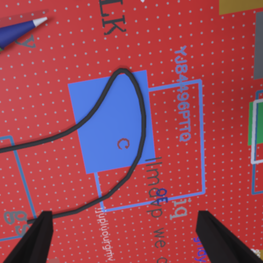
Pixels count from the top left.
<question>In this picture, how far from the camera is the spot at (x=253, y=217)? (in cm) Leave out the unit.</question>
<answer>31.2</answer>
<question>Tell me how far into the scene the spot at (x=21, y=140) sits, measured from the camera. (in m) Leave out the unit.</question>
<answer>0.231</answer>
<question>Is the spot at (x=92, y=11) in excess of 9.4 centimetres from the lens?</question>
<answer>Yes</answer>
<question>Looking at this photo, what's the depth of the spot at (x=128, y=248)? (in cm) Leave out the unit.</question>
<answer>29.6</answer>
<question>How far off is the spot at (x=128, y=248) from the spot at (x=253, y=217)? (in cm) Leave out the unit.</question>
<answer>14.8</answer>
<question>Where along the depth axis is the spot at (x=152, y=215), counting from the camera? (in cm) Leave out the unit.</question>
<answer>28.6</answer>
